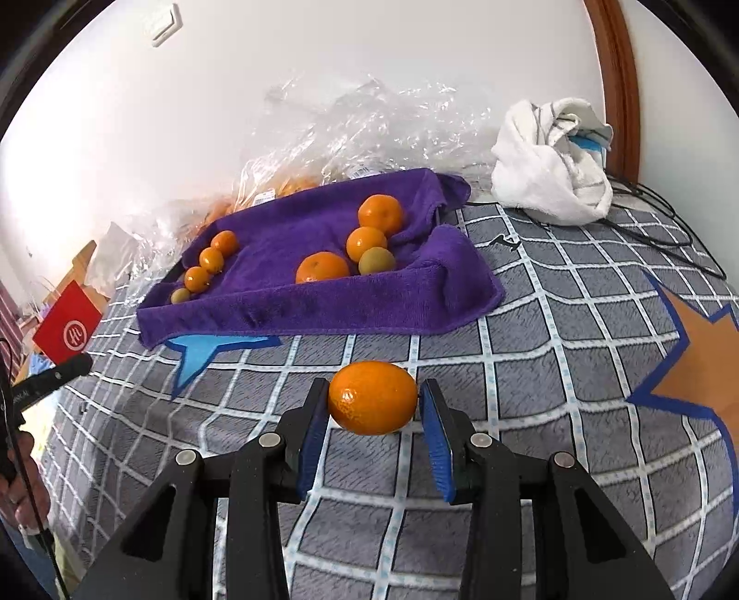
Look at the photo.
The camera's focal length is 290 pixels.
Q: Which side of the white rag, left or right, should a spoon go if it must sit between the white rag and the small yellow-green fruit seen at (375, 259) in the picture?
A: left
Q: Which image half, right or left, should the arm drop a lid in so it is on the other side from the white rag?
A: left
